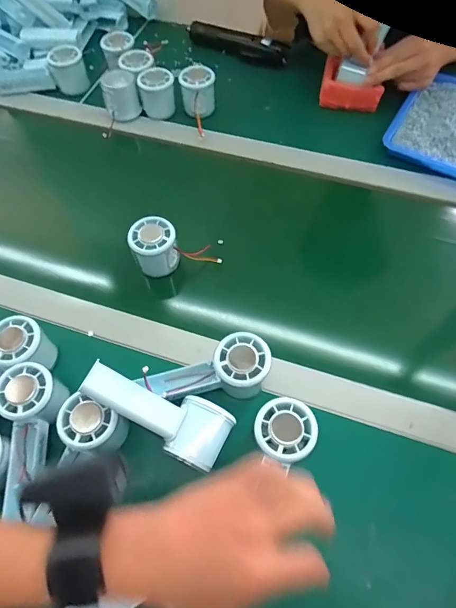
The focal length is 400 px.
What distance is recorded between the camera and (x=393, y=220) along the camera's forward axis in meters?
1.02

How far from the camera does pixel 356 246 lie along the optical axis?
111.1cm

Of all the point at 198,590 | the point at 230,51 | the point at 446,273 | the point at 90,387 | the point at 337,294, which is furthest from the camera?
the point at 337,294

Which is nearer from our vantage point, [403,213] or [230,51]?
[230,51]

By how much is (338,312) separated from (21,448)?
94.4 cm

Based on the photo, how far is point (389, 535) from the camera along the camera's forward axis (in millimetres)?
380

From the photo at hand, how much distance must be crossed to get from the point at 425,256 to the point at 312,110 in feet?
1.53

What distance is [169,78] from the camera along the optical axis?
645 millimetres

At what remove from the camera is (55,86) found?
0.72 m

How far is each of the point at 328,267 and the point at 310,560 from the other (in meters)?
0.99

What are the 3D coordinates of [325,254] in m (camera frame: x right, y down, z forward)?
(0.285, -0.145, 1.188)

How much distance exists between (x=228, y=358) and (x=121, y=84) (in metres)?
0.51

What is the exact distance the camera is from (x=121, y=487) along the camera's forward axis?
0.879 ft

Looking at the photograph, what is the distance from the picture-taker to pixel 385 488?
0.40 m

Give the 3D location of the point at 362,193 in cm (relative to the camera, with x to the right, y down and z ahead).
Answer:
(35.6, -29.3, 106.8)

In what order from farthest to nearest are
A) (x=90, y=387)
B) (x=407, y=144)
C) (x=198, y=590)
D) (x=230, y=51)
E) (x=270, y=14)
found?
(x=270, y=14) > (x=230, y=51) > (x=407, y=144) > (x=90, y=387) > (x=198, y=590)

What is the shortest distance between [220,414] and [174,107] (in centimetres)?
53.8

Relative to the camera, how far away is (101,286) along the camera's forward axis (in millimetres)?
2031

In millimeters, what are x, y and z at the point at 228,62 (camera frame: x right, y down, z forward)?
(1, -467, 781)

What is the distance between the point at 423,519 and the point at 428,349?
2.168ft

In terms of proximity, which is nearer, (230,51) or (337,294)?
(230,51)

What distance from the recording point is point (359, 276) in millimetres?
1118
